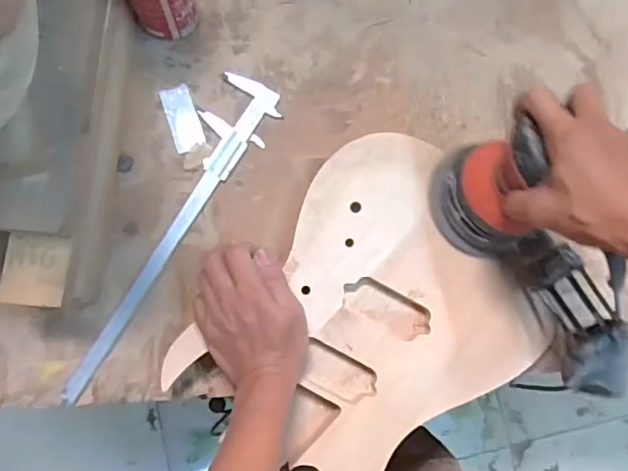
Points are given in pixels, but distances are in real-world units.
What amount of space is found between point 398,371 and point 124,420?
0.920 meters

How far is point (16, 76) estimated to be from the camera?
0.937 feet

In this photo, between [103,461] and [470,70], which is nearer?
[470,70]

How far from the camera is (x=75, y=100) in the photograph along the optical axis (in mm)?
472

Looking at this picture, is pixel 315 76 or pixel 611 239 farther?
pixel 315 76

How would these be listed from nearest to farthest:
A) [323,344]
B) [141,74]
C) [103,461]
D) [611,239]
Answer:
[611,239] < [323,344] < [141,74] < [103,461]

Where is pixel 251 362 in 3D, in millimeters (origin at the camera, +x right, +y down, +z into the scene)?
(-56, 115, 471)

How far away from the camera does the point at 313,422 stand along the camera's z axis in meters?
0.537

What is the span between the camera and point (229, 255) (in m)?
0.486

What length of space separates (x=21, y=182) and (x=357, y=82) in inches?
14.19

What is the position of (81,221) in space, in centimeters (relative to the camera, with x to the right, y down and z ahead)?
(-22.1, -1.3, 49.8)

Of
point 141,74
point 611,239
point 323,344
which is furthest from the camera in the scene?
point 141,74

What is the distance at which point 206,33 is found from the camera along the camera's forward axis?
1.941 feet

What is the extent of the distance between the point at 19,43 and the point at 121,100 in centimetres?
28.6

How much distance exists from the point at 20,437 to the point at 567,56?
1.321 m

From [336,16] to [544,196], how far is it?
340 millimetres

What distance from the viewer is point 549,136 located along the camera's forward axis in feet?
1.300

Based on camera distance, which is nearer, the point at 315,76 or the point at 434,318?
the point at 434,318

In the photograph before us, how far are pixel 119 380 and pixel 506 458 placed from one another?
42.50 inches

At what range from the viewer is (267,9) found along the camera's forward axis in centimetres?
59.9

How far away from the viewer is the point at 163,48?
23.06 inches

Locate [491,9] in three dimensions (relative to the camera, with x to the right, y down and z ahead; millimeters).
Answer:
(208, -265, 615)

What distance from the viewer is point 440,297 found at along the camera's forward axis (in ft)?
1.745
